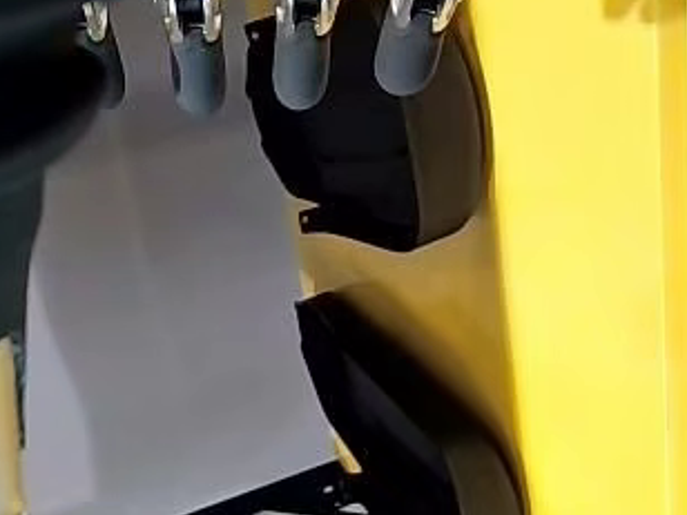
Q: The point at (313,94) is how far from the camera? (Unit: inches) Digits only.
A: 7.4
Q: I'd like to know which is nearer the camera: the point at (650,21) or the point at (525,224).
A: point at (650,21)
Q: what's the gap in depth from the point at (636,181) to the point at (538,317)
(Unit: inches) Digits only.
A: 3.1
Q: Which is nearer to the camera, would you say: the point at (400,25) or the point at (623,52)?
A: point at (400,25)
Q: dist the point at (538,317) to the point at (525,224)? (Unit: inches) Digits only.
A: 1.6
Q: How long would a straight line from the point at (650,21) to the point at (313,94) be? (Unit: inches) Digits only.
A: 3.7
